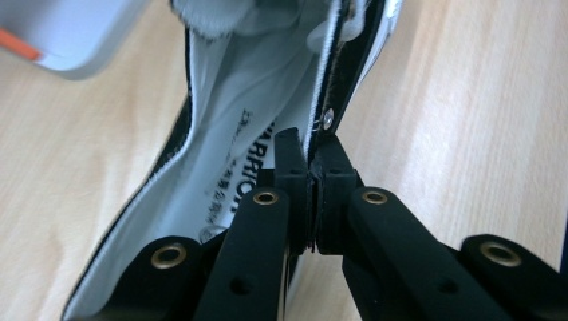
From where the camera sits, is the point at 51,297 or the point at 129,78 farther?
the point at 129,78

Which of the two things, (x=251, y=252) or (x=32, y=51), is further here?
(x=32, y=51)

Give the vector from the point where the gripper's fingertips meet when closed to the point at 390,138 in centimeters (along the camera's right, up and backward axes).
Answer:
(5.6, 0.8, -5.7)

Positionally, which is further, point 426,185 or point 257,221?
point 426,185

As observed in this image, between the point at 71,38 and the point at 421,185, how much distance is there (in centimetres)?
23.6

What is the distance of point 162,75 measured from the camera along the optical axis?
7.28 inches

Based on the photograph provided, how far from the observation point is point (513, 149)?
15.8 cm

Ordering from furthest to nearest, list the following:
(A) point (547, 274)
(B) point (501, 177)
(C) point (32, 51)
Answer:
(C) point (32, 51) → (B) point (501, 177) → (A) point (547, 274)

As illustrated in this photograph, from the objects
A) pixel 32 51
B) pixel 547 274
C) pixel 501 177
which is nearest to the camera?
pixel 547 274

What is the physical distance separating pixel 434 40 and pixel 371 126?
0.07m

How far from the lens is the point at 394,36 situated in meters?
0.18

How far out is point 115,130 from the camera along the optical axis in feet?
0.58

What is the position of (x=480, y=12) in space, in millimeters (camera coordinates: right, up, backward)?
(122, 92, -179)

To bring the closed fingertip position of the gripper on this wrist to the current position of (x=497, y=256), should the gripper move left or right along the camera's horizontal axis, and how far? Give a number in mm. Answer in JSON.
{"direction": "right", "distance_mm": 41}

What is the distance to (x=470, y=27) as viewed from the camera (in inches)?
6.99

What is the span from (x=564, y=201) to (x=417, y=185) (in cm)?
7.4

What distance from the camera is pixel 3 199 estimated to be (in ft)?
0.57

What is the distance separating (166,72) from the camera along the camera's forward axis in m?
0.18

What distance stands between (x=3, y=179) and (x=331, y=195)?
0.672 ft

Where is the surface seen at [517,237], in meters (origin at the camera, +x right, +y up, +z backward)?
(0.120, -0.040, -0.149)

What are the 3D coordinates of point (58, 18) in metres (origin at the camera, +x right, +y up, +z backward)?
(-0.151, 0.096, -0.193)

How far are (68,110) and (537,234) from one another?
278 mm

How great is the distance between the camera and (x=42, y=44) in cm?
18.9

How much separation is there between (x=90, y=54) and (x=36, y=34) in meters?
0.04

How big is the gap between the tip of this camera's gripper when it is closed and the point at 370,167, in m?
0.07

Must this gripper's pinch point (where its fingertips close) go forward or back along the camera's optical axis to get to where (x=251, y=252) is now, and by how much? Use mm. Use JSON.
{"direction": "back", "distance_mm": 47}

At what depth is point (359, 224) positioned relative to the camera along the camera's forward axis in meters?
0.07
